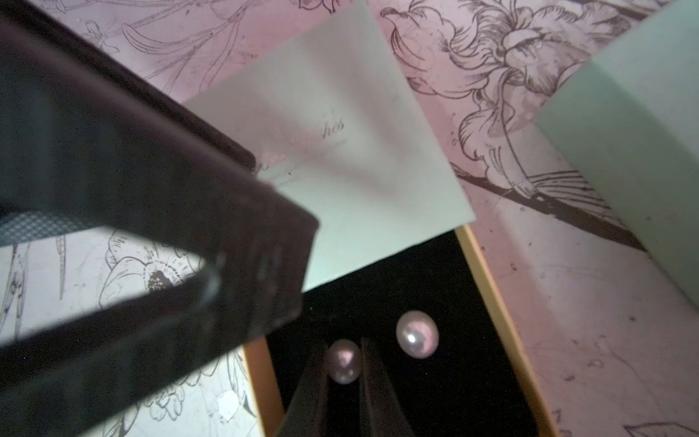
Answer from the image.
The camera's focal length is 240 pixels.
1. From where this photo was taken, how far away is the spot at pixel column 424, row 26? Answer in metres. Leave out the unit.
0.128
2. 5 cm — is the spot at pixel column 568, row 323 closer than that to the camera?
Nope
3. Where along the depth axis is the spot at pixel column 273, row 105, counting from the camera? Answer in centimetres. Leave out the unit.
9.6
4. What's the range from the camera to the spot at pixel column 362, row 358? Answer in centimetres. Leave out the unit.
8.5
